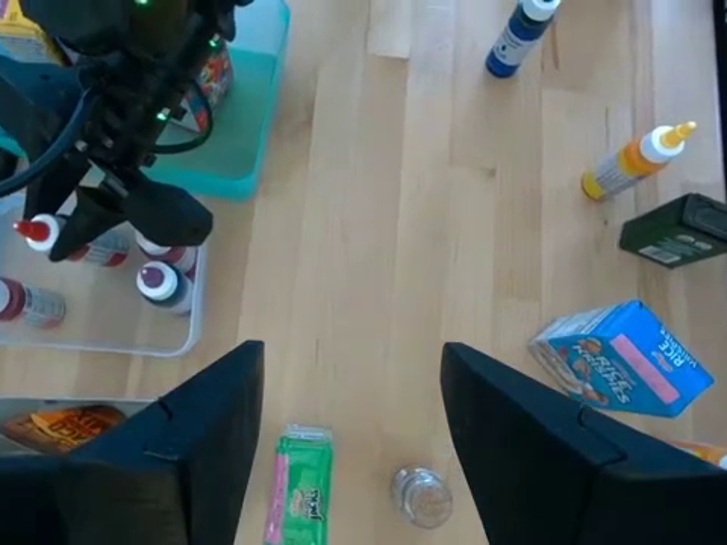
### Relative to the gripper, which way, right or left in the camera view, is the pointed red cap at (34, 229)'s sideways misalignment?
left

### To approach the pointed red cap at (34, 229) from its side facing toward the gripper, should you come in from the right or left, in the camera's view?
right

